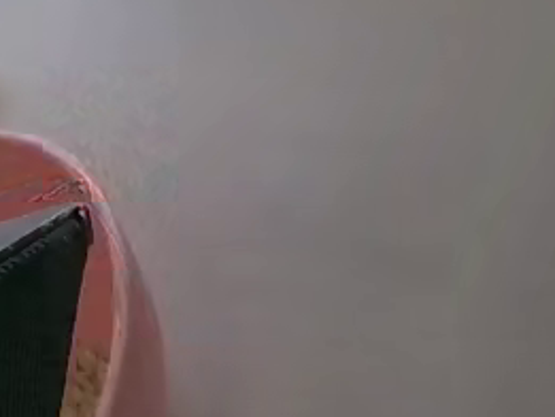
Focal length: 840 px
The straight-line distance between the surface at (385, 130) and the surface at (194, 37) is 0.086 metres.
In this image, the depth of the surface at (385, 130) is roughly 0.226 metres.
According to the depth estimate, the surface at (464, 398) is 0.175 metres from the camera.
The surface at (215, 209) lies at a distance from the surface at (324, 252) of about 0.037 metres.
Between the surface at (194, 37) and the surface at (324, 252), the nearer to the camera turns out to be the surface at (324, 252).
